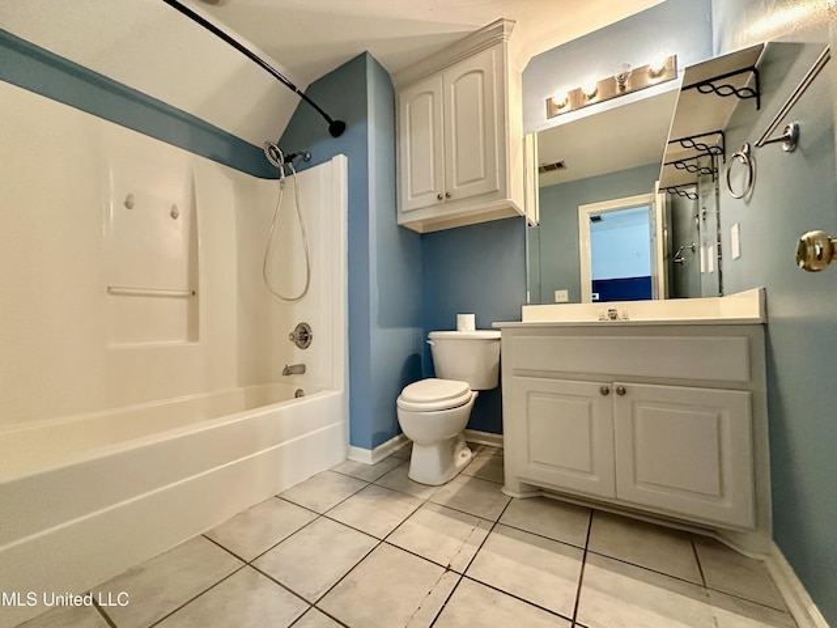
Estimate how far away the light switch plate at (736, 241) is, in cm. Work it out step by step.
Edges: (735, 223), (736, 259)
Real size ≈ 13.9 cm
Size in pixels = sqrt((736 - 735)^2 + (259 - 223)^2) = 36 px
Focal length ≈ 320 px
Distance = focal length * real size / size in pixels = 320 * 13.9 / 36 = 123.6 cm
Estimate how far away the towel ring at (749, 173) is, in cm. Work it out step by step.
Edges: (744, 144), (744, 199)
Real size ≈ 19.0 cm
Size in pixels = 199 - 144 = 55 px
Distance = focal length * real size / size in pixels = 320 * 19.0 / 55 = 110.5 cm
